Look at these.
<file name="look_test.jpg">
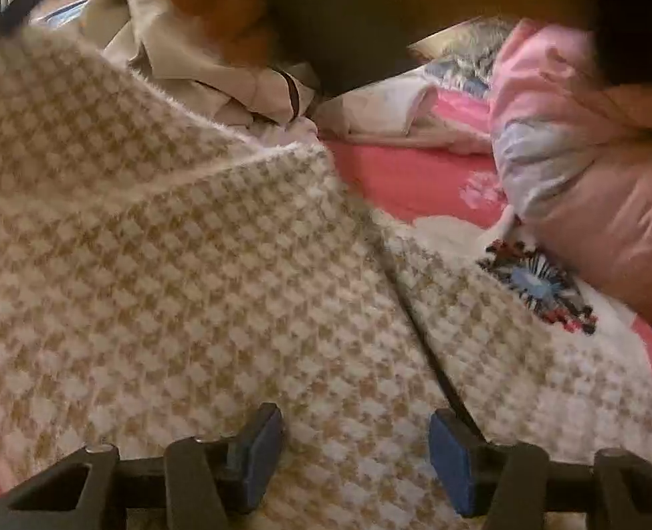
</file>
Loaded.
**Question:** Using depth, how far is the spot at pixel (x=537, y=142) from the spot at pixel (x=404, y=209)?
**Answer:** Straight line: 0.123 m.

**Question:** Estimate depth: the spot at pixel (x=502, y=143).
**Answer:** Close to 0.386 m.

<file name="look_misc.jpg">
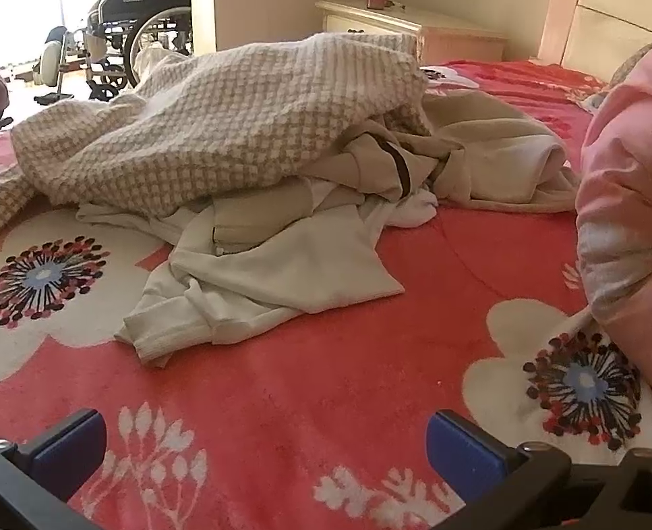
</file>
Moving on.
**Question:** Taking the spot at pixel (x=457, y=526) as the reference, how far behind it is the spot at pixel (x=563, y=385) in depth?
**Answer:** Around 0.253 m deeper.

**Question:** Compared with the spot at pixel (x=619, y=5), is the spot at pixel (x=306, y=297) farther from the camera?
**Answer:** no

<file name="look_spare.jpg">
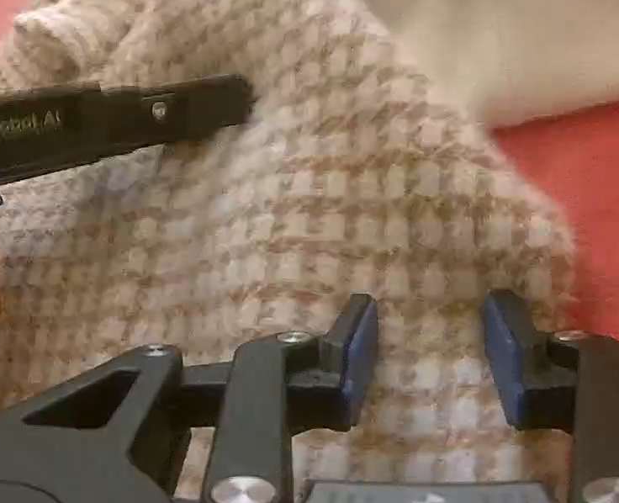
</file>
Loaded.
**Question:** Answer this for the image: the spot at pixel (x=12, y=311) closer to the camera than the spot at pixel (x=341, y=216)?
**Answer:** no

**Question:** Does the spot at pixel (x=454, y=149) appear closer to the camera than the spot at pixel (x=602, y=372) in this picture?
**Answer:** no

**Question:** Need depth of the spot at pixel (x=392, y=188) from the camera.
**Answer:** The spot at pixel (x=392, y=188) sits about 0.143 m away.

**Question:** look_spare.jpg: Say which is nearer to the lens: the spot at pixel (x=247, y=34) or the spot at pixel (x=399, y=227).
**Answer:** The spot at pixel (x=399, y=227) is closest.

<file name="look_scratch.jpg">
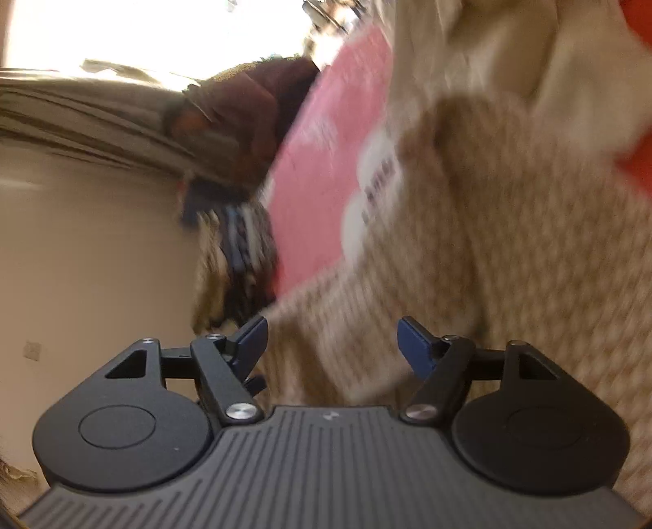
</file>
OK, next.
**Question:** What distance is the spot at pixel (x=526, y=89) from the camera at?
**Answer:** It's roughly 0.117 m from the lens.

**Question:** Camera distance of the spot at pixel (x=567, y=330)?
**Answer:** Looks like 0.104 m.

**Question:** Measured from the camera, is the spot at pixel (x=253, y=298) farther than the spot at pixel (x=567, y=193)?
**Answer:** yes

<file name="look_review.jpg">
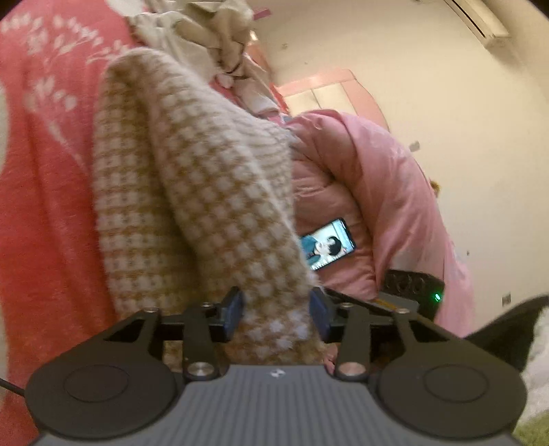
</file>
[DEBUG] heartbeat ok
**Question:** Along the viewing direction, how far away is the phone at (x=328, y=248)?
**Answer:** Around 0.484 m.

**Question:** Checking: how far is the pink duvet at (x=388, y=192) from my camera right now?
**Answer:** The depth is 0.437 m.

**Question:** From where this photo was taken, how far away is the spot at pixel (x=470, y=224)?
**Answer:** Maybe 1.190 m.

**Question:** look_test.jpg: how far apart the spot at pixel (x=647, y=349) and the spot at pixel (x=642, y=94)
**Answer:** 0.195 m

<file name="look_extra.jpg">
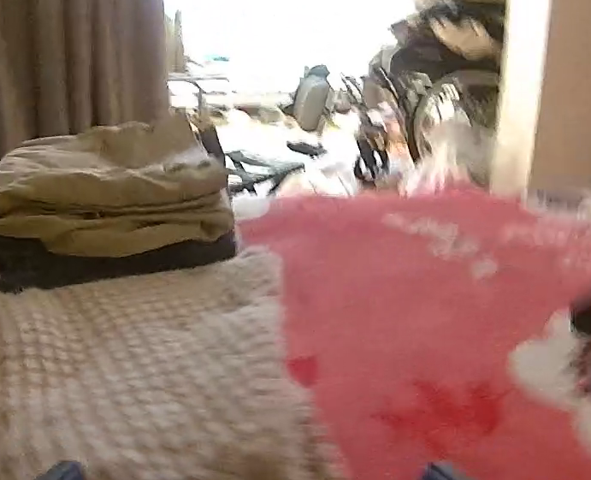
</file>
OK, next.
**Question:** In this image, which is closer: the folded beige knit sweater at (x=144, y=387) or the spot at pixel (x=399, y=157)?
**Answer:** The folded beige knit sweater at (x=144, y=387), it seems.

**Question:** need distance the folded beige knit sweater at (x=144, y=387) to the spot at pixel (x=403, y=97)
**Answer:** 2.163 m or so.

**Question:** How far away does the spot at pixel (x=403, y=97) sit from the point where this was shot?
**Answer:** The depth is 2.341 m.

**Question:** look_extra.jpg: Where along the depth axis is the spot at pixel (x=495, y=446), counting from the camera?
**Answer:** Depth: 0.435 m.

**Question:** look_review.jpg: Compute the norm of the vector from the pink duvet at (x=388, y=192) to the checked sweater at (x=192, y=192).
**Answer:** 0.399 m or so.

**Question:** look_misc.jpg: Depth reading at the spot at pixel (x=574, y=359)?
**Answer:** 0.337 m, roughly.

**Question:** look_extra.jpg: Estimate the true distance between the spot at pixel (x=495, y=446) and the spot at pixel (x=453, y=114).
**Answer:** Around 1.880 m, point to point.

